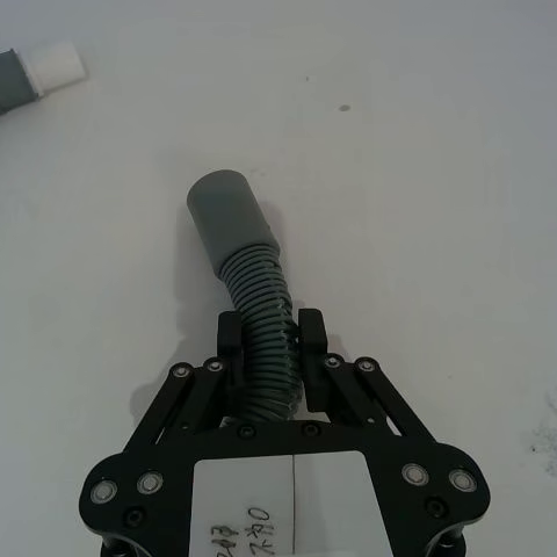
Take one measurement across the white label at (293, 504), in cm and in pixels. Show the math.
Physical span ≈ 3.9 cm
Endpoints: (193, 504), (376, 504)
Span in the image = 376 - 193 = 183 px
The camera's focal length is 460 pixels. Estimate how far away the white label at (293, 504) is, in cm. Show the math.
Distance = focal length × physical span / span in the image = 460 × 3.9 / 183 = 9.8 cm
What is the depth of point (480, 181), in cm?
19.9
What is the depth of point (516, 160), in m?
0.203
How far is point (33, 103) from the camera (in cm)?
22.4
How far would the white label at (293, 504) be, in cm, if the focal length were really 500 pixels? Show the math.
Distance = focal length × physical span / span in the image = 500 × 3.9 / 183 = 10.7 cm
